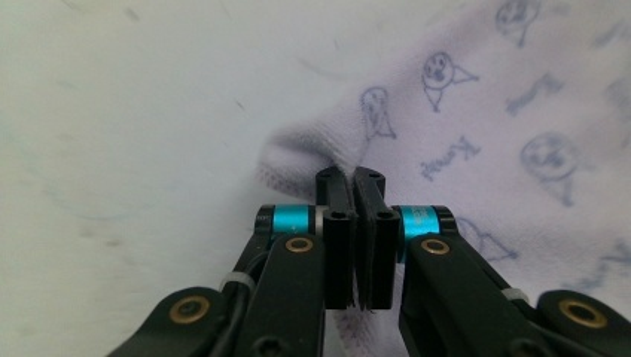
Measured in 3D, the distance from the spot at pixel (375, 103) to the spot at pixel (136, 168) is 113 millimeters.
The spot at pixel (332, 34) is at a depth of 178 millimeters.
Between the spot at pixel (274, 119) and the spot at pixel (110, 100), the distance is 84 millimeters.
Seen from the camera, the spot at pixel (136, 168) lies at a depth of 144 millimeters.
The distance from the spot at pixel (332, 34) to the spot at pixel (177, 171) is 110 millimeters.
The depth at the spot at pixel (110, 100) is 160 millimeters.
